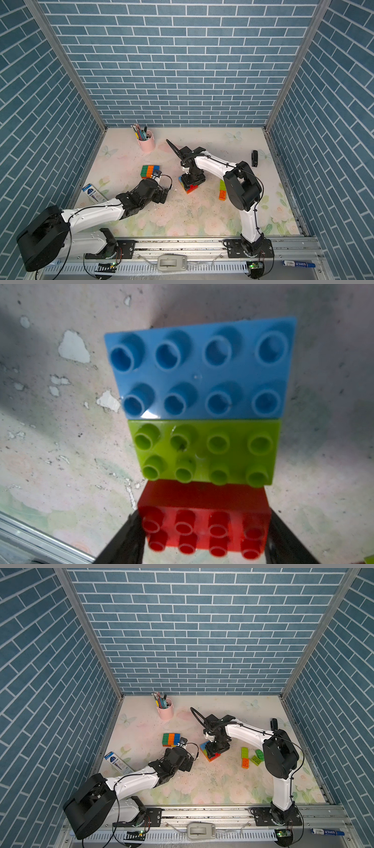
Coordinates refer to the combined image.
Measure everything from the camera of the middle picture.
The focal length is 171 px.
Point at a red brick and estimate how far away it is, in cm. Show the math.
Location: (205, 526)
Endpoints: (140, 514), (269, 524)
Size in pixels = sqrt((269 - 140)**2 + (524 - 514)**2) = 129 px
True size ~ 6.1 cm
Distance = focal length * true size / size in pixels = 171 * 6.1 / 129 = 8.1 cm
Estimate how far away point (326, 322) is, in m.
0.080
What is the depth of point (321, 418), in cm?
9.9
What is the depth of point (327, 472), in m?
0.113
